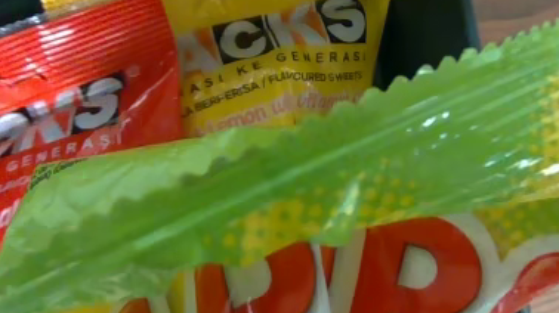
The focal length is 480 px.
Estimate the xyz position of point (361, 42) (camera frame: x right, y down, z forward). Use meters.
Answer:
(0.028, -0.038, 0.163)

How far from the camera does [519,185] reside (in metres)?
0.072

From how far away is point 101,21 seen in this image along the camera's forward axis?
14.9cm

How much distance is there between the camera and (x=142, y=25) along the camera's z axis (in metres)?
0.152

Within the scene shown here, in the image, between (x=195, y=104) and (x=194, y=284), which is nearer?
(x=194, y=284)

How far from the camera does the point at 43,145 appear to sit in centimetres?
14.8

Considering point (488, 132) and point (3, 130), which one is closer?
point (488, 132)

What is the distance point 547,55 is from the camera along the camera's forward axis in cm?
7.2

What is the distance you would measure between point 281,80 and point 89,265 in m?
0.087

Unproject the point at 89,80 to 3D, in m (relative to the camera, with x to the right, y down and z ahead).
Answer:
(-0.059, -0.023, 0.152)

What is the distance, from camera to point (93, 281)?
0.086 metres

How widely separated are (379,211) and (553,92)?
3.2 cm

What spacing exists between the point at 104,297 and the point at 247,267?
3.0 centimetres

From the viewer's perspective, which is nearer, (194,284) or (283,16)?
(194,284)

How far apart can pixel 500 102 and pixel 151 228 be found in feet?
0.195

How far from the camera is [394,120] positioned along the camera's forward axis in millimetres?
73

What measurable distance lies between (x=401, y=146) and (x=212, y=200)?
0.031 m

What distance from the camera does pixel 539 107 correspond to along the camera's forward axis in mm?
72

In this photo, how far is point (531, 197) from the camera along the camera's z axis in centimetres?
7.3

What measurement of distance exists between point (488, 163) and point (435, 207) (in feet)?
0.034

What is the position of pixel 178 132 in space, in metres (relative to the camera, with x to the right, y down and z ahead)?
(-0.030, -0.007, 0.147)
